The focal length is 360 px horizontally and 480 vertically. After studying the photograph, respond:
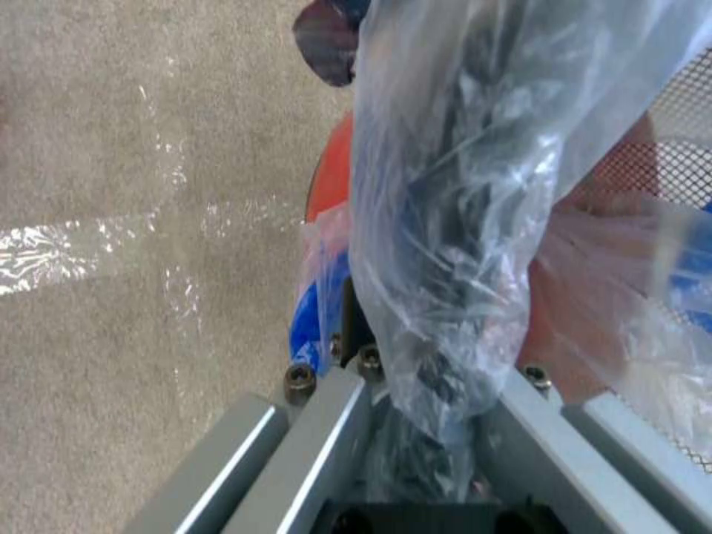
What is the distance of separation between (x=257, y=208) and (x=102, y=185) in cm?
14.8

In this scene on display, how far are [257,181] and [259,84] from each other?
0.081 metres

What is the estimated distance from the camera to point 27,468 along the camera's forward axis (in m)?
0.330

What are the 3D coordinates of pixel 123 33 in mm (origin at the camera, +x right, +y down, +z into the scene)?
(-228, -171, 353)

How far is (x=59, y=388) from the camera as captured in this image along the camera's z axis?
33.7cm

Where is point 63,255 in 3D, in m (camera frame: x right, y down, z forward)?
(-0.274, -0.007, 0.337)

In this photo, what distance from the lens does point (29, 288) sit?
328mm

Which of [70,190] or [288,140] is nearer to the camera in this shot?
[70,190]

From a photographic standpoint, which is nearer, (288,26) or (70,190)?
(70,190)

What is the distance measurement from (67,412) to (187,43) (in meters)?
0.297

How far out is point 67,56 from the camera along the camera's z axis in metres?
0.336

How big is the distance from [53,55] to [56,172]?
8.1cm

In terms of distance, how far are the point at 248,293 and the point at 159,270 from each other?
90 mm

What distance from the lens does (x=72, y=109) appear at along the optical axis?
338mm

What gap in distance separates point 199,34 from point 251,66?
0.057 meters

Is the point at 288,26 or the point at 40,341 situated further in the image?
the point at 288,26

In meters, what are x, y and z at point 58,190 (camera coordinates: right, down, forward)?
(-0.277, -0.052, 0.335)

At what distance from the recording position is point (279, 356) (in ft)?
1.376

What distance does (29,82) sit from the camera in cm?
32.6

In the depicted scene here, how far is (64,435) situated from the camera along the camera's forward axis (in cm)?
34.0

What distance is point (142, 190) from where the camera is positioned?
361 mm
